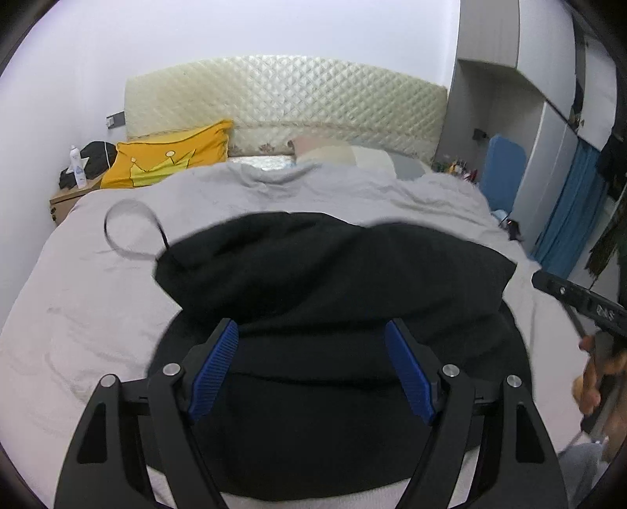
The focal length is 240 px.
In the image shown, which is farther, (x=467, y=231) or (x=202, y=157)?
(x=202, y=157)

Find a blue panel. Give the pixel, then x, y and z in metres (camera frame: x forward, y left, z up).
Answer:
(502,172), at (0.882, -0.971, 0.432)

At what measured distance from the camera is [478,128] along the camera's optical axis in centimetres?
113.8

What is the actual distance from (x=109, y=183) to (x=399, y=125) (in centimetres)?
142.3

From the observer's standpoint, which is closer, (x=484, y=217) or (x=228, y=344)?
(x=228, y=344)

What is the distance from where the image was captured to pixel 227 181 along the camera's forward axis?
0.65 m

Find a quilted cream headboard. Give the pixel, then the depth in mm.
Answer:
(286, 98), 958 mm

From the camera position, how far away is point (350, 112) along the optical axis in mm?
1028

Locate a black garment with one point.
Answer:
[333, 274]

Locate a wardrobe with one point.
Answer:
(549, 137)

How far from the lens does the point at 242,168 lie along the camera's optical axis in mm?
658

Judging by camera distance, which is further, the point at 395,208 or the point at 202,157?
the point at 202,157

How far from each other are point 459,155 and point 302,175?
1.21 m

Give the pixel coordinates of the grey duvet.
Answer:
[78,313]

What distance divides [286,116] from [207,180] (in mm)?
616

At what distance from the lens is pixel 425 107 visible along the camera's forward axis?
1.02 metres

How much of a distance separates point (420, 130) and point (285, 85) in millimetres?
764

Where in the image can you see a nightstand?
(65, 200)

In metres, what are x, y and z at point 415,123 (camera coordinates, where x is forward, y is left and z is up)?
(1.087, -0.573, 0.735)

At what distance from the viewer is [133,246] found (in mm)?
471

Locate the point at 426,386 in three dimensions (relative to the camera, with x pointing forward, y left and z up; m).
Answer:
(0.065, -0.038, -0.042)

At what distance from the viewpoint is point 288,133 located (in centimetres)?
106.0

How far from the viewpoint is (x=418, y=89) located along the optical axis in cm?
95.9
